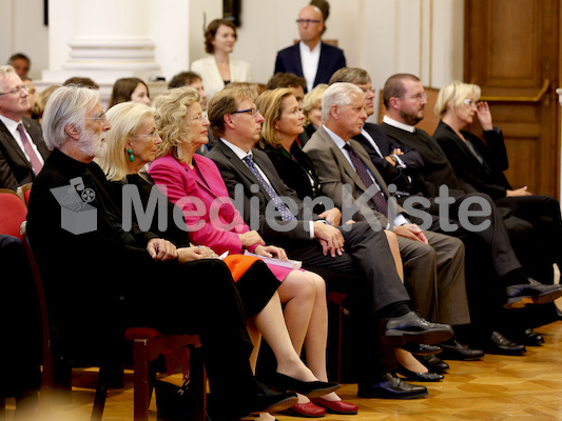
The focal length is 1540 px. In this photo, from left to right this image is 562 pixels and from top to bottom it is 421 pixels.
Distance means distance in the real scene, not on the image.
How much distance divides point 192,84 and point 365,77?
1.55m

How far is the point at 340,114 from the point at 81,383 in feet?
6.41

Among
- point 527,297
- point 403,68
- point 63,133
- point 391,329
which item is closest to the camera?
point 63,133

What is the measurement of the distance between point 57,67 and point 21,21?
458 centimetres

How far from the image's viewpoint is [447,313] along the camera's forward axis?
7.46 metres

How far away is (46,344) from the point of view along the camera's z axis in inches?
202

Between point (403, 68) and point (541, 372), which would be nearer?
point (541, 372)

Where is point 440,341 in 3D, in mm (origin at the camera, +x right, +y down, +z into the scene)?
(649, 535, 6267)

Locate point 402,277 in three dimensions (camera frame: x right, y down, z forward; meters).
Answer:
(0.55, 0.30, 6.96)

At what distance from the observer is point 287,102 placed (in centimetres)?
723

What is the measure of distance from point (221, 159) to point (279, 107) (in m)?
0.67

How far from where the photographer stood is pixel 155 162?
6.09 meters

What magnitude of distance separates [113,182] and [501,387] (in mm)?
2232

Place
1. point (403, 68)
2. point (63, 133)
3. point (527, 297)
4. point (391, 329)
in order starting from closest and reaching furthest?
point (63, 133)
point (391, 329)
point (527, 297)
point (403, 68)

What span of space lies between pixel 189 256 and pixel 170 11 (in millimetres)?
6680

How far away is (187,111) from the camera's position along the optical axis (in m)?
6.17

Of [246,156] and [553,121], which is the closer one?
[246,156]

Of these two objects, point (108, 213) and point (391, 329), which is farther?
point (391, 329)

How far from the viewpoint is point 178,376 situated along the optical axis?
6.91 m

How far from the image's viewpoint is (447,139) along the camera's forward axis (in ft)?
31.3

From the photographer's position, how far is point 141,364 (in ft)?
15.7

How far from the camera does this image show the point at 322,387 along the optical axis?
18.1 feet

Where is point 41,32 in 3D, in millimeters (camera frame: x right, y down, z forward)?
(-2526, -1886, 16195)
